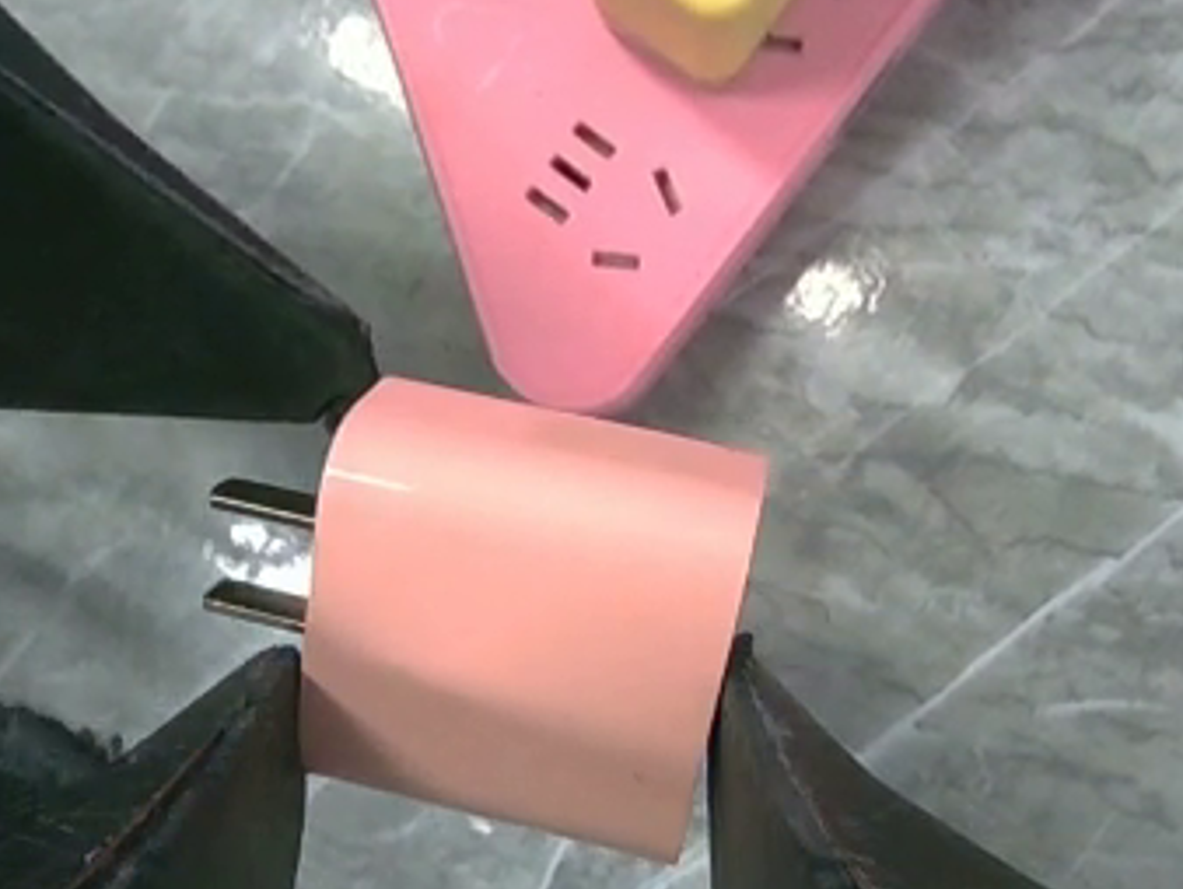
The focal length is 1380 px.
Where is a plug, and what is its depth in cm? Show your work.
Position in the image: (512, 621)
Endpoints: (416, 797), (512, 403)
Size in pixels = √((512 − 416)² + (797 − 403)²) = 406 px
True size ≈ 4.2 cm
Depth = focal length × true size / size in pixels = 1380 × 4.2 / 406 = 14.3 cm
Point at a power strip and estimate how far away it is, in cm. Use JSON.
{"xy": [614, 190], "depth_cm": 21.8}
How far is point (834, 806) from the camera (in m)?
0.101
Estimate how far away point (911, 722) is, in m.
0.235
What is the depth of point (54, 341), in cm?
17.1
